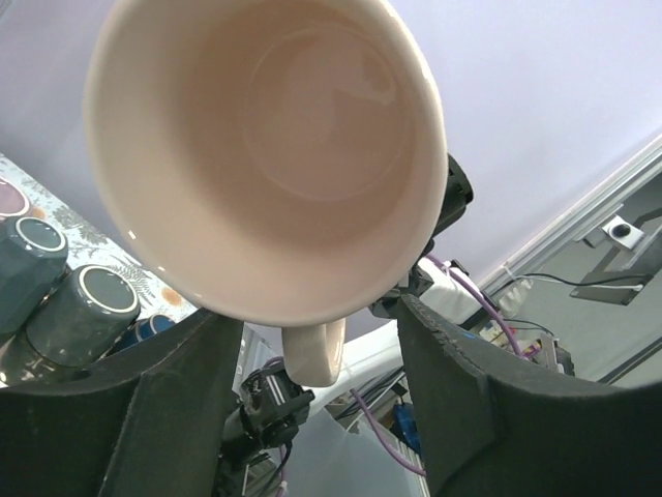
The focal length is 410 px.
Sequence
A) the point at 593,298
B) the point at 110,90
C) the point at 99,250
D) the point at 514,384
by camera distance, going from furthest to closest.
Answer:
the point at 593,298, the point at 99,250, the point at 110,90, the point at 514,384

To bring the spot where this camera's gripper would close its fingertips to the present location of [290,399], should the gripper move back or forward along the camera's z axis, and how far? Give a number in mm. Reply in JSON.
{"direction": "forward", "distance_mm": 334}

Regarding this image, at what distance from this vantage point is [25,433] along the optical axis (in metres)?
0.045

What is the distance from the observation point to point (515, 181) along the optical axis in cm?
73.0

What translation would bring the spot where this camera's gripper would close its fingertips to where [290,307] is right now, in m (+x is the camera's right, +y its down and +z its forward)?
(-0.007, -0.003, -0.039)

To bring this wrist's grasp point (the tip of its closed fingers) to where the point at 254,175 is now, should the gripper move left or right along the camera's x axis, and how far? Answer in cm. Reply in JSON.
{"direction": "left", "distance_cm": 2.3}

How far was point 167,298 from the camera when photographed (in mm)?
689

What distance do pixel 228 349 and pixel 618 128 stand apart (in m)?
0.834

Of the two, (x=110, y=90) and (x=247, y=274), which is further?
(x=247, y=274)

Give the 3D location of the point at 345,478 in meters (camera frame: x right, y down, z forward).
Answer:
(0.040, 0.396, 0.704)

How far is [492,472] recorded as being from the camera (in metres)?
0.067

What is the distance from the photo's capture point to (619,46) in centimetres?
65.4

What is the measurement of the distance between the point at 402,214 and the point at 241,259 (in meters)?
0.050

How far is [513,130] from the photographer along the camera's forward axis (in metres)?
0.698

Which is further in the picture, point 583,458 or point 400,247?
point 400,247

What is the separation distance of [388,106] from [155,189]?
0.076 metres

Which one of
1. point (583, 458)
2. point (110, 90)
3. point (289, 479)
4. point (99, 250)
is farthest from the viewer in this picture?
point (99, 250)

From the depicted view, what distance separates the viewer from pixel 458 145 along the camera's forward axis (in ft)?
2.305

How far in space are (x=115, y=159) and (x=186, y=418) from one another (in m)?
0.067

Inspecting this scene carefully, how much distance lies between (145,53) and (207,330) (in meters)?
0.071

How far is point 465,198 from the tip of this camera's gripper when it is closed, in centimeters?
20.6

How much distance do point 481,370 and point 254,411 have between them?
0.452 metres

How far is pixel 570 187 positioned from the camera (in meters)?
0.738

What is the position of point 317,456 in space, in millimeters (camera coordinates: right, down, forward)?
(-10, 349, 691)

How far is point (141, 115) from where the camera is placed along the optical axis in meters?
0.109

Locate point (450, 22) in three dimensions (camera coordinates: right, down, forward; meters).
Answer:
(0.201, -0.362, 0.633)
